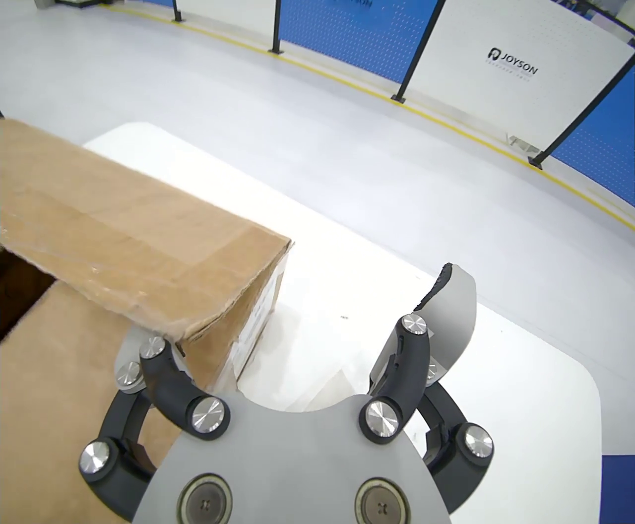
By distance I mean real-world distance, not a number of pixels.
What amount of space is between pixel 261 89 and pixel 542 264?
8.076 ft

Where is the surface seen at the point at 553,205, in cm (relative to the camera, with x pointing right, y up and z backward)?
(208.4, 40.7, -179.7)

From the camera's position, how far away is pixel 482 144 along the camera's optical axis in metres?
2.100

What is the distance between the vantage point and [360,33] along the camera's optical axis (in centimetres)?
204.5

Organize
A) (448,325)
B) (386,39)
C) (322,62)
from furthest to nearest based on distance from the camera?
(322,62)
(386,39)
(448,325)

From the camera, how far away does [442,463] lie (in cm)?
6.0

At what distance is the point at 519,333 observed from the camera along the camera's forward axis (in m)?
0.356

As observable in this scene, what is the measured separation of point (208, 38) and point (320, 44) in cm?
120.9

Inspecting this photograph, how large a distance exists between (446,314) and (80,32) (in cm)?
391.0

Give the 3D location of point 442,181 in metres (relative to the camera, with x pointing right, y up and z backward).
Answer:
(1.009, 0.529, -1.680)

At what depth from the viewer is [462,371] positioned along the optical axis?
31.3 centimetres

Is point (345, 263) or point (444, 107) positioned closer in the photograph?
point (345, 263)

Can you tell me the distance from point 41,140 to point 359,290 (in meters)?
0.389

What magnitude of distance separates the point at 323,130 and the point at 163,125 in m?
1.090

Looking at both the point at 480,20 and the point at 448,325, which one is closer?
the point at 448,325

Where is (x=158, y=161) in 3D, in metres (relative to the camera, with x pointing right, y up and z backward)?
(-0.265, 0.169, -0.430)

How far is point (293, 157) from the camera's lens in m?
1.549

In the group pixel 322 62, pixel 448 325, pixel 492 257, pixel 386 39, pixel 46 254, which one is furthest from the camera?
pixel 322 62

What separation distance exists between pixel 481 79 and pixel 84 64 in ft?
11.051

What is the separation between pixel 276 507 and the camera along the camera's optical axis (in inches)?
1.75

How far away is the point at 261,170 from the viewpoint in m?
1.433

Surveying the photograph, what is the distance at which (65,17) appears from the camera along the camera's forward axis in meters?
2.423

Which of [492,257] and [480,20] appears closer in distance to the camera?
[492,257]
